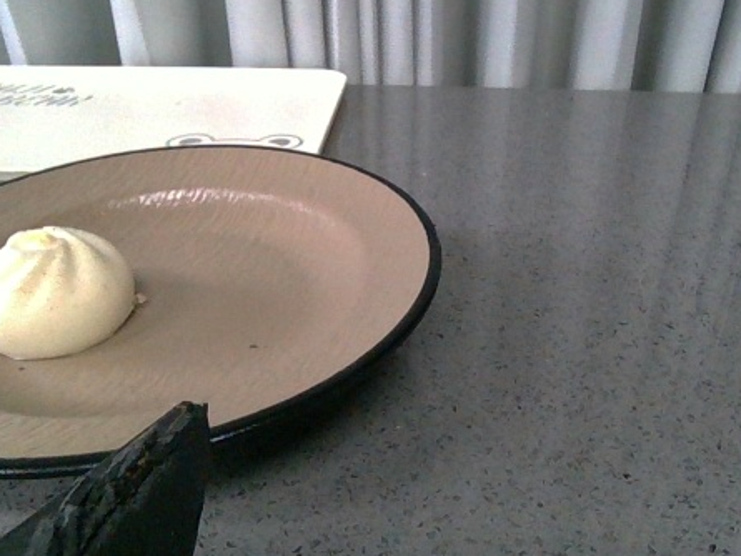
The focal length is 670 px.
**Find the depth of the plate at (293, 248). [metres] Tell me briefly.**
The depth is 0.312 meters.

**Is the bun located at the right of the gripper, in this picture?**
no

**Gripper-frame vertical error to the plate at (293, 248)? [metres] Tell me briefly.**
Shift 0.076 meters down.

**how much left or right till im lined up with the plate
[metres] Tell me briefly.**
Close to 0.063 meters left.

